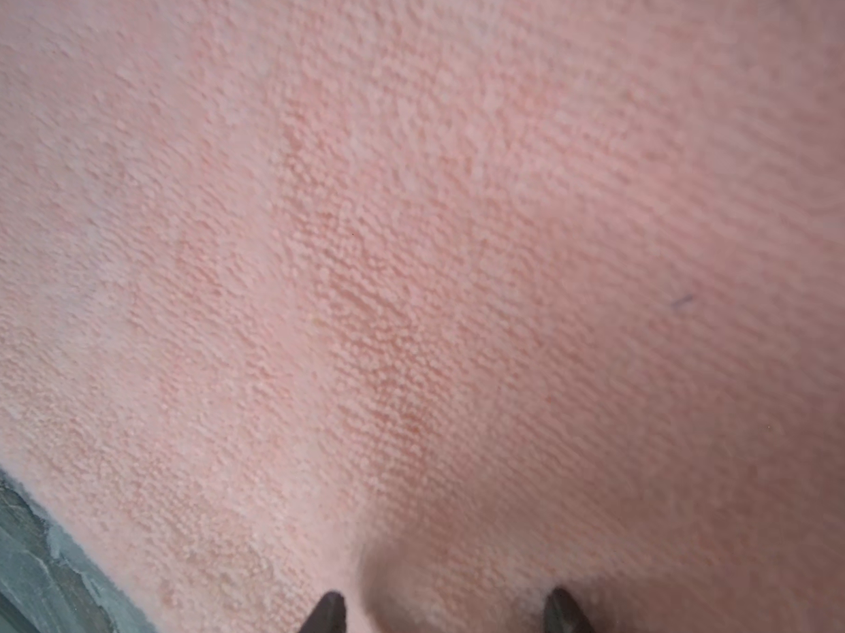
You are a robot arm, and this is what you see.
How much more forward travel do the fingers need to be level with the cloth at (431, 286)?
about 0.025 metres
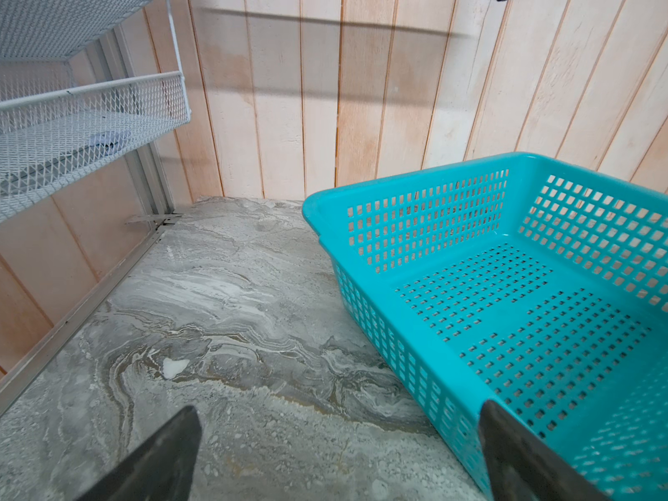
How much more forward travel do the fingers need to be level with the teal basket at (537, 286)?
about 0.192 metres
